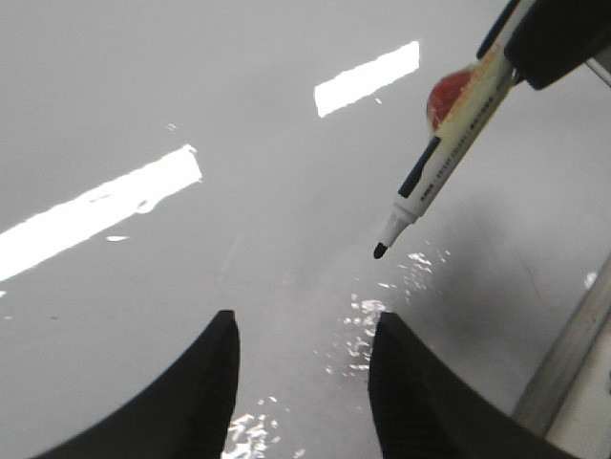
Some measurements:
### If I'm looking through this camera, how far away is the surface at 535,183? (Unit: inches)
The camera is 15.6 inches from the surface at 535,183.

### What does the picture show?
A white marker with a dark tip is held at the upper right above a shiny grey surface with bright reflections, with two black gripper fingers at the bottom edge.

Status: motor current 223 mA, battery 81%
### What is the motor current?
223 mA

### Say which is nearer to the lens: the surface at 85,145 or the marker at 441,163.
Going with the marker at 441,163.

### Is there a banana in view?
No, there is no banana in view.

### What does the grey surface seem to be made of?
It seems to be made of smooth, shiny metal.

